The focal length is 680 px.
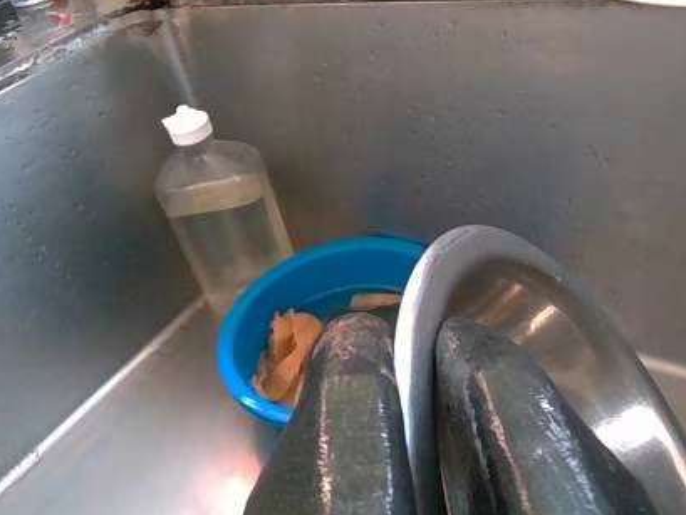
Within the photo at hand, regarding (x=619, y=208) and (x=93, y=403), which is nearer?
(x=619, y=208)

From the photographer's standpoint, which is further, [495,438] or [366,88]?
[366,88]

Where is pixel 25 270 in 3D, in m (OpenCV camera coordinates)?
(-0.203, 0.009, 0.424)

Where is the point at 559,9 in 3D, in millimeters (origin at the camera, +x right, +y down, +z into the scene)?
(99, -113, 310)

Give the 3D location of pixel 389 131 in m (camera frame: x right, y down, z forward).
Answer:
(0.029, -0.077, 0.414)

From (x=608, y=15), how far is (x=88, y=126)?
0.319 m

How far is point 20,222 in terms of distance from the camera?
0.416 m

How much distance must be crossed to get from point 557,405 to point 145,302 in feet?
1.536

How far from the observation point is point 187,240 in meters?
0.493

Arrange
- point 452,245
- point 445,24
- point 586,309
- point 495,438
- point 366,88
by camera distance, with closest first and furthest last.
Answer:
point 495,438
point 452,245
point 586,309
point 445,24
point 366,88

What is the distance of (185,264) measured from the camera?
524mm

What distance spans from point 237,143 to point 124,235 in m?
0.104

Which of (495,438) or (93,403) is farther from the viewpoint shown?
(93,403)

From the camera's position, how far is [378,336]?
3.26 inches

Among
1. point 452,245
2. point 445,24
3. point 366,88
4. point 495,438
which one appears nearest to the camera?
point 495,438

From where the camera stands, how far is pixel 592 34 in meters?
0.307

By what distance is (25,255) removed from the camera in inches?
16.62

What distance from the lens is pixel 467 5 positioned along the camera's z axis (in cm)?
33.5

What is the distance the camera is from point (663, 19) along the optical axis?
0.940 feet

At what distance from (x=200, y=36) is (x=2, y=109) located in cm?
13.8

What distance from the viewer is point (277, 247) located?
502mm

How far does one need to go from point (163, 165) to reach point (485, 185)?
0.229m

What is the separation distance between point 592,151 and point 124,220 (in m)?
0.314
